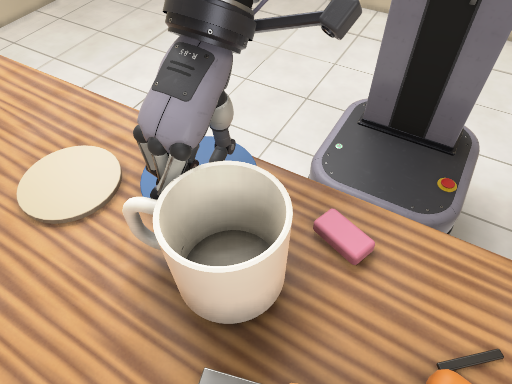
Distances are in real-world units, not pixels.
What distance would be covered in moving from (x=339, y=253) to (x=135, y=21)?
7.085ft

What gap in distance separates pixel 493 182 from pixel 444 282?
3.983 ft

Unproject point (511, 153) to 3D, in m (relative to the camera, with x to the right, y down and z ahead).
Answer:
(0.925, -0.139, 1.412)

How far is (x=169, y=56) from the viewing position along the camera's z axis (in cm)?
27.4

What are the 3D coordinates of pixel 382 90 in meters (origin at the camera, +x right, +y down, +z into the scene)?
(0.341, -0.274, 1.052)

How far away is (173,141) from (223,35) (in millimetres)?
77

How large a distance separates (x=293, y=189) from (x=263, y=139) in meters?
1.127

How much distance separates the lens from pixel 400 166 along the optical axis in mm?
1043

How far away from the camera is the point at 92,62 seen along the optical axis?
185.5cm

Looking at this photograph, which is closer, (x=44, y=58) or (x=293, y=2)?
(x=44, y=58)

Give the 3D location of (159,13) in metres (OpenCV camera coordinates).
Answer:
(-0.536, -0.992, 2.167)

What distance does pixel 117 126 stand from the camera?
0.439 metres

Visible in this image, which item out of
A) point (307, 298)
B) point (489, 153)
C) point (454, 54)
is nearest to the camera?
point (307, 298)

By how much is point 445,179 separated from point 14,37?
7.084 feet

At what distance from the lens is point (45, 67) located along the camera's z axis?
6.018ft

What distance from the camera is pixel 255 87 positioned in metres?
1.702

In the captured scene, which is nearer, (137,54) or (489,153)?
(489,153)

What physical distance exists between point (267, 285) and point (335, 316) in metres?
0.069

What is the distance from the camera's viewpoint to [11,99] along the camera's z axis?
476 millimetres

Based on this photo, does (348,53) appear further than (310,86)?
Yes

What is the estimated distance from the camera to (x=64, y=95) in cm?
47.9

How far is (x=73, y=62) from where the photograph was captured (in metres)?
1.858

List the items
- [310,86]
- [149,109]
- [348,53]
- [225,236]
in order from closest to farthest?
[149,109] < [225,236] < [310,86] < [348,53]
